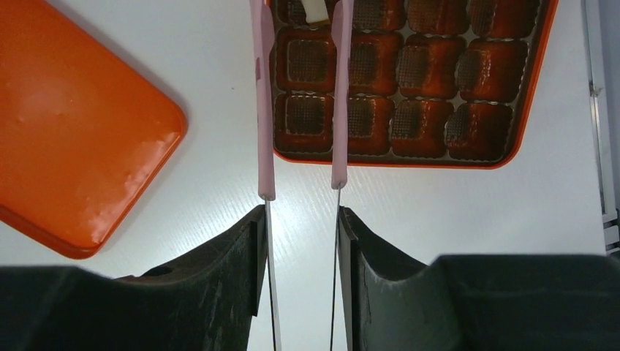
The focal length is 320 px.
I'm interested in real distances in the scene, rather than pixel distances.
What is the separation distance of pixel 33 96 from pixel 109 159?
0.244 ft

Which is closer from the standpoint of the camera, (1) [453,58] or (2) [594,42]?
(1) [453,58]

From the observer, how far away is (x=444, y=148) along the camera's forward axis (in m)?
0.240

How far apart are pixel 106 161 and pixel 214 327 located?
10.59 inches

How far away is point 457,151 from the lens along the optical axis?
241mm

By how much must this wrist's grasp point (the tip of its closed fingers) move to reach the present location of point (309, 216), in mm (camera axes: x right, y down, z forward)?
(0, 22, 155)

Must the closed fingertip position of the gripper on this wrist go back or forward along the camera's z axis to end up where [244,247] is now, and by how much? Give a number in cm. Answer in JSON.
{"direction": "back", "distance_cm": 5.0}

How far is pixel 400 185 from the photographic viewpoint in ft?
0.978

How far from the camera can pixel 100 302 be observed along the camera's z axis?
1.51 inches

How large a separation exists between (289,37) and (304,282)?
0.234m

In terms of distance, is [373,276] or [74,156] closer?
[373,276]

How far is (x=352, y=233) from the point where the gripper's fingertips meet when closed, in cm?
4.9

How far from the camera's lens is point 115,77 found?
0.839ft

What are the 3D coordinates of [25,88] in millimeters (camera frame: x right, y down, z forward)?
(-237, -70, 256)

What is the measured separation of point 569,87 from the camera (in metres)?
0.275

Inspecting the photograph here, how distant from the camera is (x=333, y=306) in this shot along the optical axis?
0.338 metres

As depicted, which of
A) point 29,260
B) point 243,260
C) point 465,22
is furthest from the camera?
point 29,260

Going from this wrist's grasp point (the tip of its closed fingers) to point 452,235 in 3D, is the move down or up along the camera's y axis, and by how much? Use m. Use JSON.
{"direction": "down", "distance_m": 0.042}

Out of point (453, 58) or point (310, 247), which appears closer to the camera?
point (453, 58)

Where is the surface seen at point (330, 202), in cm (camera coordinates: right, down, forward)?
(1.4, 2.7, 30.1)

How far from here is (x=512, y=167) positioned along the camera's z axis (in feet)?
0.973

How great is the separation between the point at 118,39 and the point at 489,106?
0.291 metres

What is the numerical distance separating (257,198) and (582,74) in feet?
1.007

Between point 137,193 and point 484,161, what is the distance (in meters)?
0.297

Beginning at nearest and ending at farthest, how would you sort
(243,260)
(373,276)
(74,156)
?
(373,276) → (243,260) → (74,156)

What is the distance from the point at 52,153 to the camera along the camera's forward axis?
0.274 meters

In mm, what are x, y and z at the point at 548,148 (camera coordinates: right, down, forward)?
(217, -23, 292)
